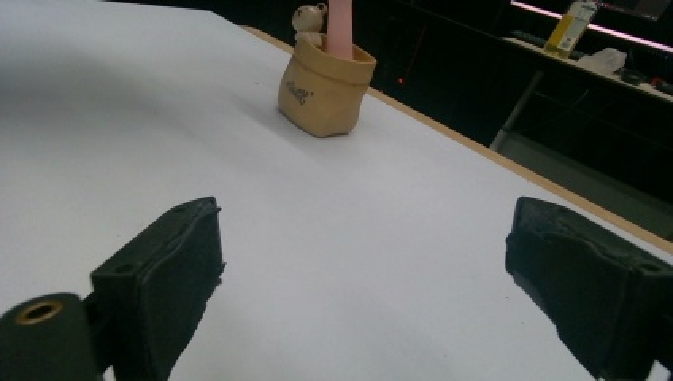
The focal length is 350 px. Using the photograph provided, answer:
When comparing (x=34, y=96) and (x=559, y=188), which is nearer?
(x=34, y=96)

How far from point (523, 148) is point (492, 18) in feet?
1.90

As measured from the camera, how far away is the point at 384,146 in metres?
0.36

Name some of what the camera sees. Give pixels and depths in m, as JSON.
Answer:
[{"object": "tan cup", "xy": [326, 88], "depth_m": 0.302}, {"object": "pink handle", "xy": [340, 27], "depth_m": 0.313}]

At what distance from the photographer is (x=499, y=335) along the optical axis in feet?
0.62

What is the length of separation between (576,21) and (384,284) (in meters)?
1.25

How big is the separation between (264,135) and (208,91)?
0.313ft

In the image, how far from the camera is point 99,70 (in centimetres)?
32.1

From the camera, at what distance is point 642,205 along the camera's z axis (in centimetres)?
136.9

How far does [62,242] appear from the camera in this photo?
0.17 metres

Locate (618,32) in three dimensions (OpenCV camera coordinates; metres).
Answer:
(1.014, -0.567, 1.231)

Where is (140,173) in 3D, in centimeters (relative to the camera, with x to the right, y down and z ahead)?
(-12.5, -1.1, 22.0)

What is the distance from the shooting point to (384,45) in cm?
164.1

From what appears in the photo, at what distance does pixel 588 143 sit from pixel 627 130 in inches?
5.24

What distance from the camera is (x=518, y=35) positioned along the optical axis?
1.28 metres

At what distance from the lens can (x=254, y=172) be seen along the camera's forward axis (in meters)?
0.26

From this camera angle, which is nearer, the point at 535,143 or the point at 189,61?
the point at 189,61

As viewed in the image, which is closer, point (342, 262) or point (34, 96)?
point (342, 262)
